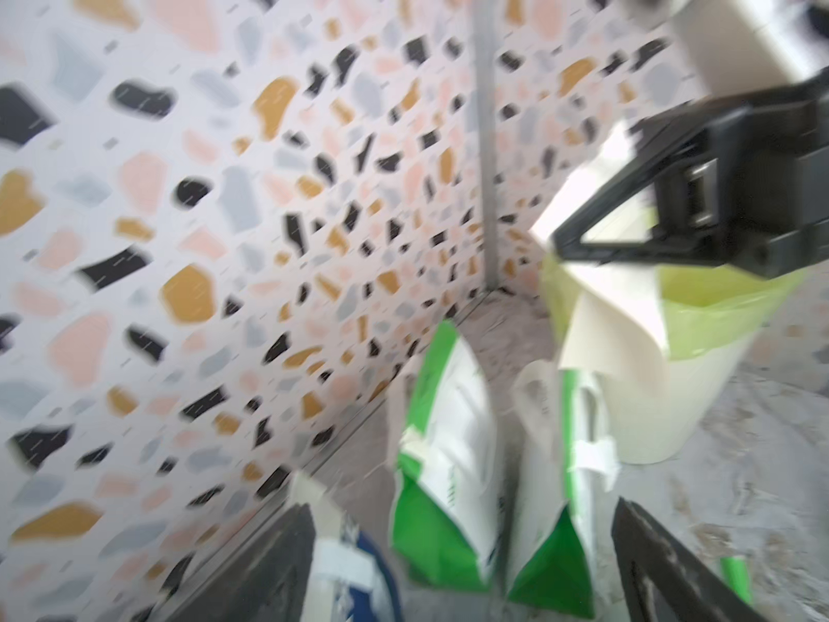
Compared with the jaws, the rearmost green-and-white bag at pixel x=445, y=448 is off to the left.
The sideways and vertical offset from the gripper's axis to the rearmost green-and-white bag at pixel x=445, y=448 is 1.9 cm to the left and 16.5 cm down.
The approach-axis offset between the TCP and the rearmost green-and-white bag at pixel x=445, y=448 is 18.9 cm.
